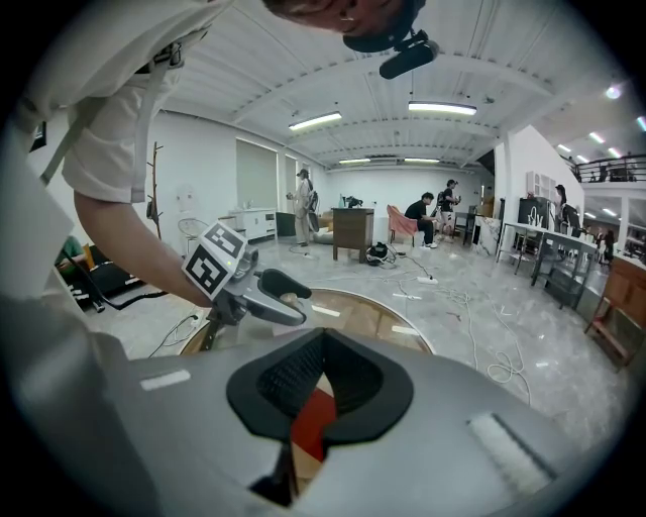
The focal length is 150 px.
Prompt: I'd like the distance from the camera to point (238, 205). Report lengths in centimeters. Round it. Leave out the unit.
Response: 314

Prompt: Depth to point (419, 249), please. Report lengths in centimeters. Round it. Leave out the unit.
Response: 276

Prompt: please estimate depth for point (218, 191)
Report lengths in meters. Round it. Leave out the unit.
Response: 2.62

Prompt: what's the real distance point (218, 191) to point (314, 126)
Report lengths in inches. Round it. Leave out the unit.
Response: 112

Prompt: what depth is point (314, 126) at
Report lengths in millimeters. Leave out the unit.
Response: 3246

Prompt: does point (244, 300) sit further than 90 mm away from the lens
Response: yes

